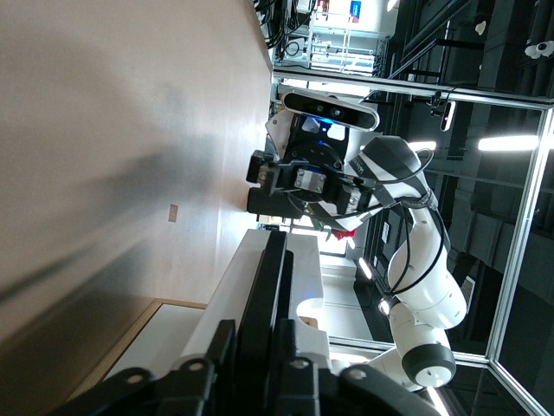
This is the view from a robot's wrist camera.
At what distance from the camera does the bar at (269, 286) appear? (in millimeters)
It's roughly 192 mm from the lens.
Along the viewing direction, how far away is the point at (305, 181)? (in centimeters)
Roughly 42.1 cm from the viewpoint.
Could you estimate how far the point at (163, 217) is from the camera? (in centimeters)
It's roughly 42.2 cm from the lens.
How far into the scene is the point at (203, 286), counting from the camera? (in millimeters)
687 mm or so.
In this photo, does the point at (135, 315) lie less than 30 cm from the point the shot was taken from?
no
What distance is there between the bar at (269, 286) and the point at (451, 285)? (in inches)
My estimate is 25.5 in.
